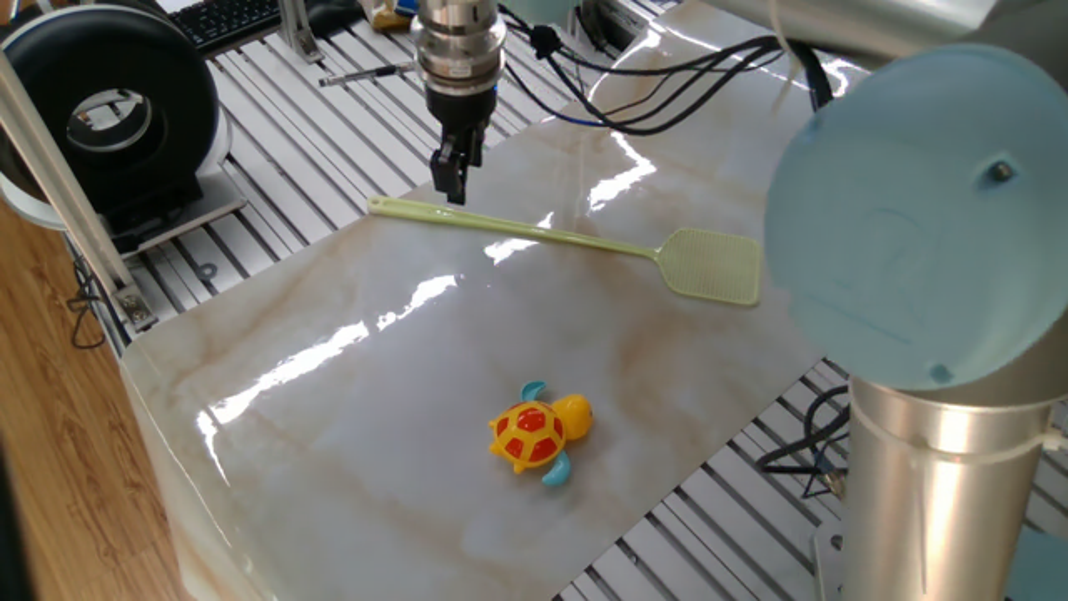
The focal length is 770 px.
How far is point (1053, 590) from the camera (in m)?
0.54
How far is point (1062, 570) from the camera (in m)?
0.55
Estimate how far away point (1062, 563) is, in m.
0.55
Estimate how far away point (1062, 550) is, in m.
0.56
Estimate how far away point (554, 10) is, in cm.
56.7
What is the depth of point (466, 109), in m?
0.76
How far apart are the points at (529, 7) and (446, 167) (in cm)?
26.0
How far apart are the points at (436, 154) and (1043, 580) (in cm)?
61.9
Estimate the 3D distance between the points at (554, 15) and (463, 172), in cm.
28.3
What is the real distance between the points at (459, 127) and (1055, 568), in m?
0.62
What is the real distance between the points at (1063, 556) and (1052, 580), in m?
0.03
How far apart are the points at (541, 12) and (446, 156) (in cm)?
24.4
